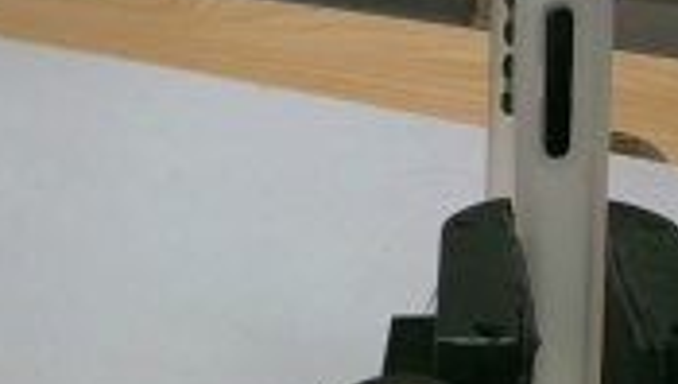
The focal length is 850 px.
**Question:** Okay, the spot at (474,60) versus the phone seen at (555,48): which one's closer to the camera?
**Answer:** phone seen at (555,48)

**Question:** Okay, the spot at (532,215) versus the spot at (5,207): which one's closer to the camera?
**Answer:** spot at (532,215)

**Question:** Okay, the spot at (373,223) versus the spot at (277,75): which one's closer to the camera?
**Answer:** spot at (373,223)

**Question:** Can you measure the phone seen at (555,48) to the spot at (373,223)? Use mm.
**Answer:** 223

